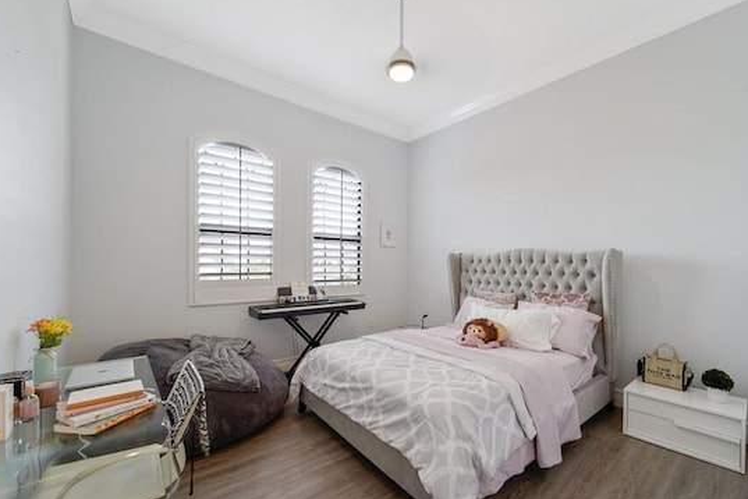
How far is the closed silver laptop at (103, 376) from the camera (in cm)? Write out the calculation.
Opposite edges: (63, 384), (135, 371)
Physical size ≈ 37.5 cm
Size in the image = √((135 − 63)² + (384 − 371)²) = 73 px
Focal length ≈ 330 px
Distance = focal length × physical size / size in the image = 330 × 37.5 / 73 = 169.5 cm
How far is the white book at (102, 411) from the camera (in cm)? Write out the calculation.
Opposite edges: (56, 418), (157, 399)
Physical size ≈ 38.7 cm
Size in the image = √((157 − 56)² + (418 − 399)²) = 103 px
Distance = focal length × physical size / size in the image = 330 × 38.7 / 103 = 124.0 cm
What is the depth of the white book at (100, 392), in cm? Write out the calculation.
Opposite edges: (65, 402), (144, 387)
Physical size ≈ 33.0 cm
Size in the image = √((144 − 65)² + (402 − 387)²) = 80 px
Distance = focal length × physical size / size in the image = 330 × 33.0 / 80 = 136.1 cm
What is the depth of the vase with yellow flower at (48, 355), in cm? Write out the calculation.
Opposite edges: (50, 317), (50, 382)
Physical size ≈ 27.2 cm
Size in the image = 382 − 317 = 65 px
Distance = focal length × physical size / size in the image = 330 × 27.2 / 65 = 138.1 cm
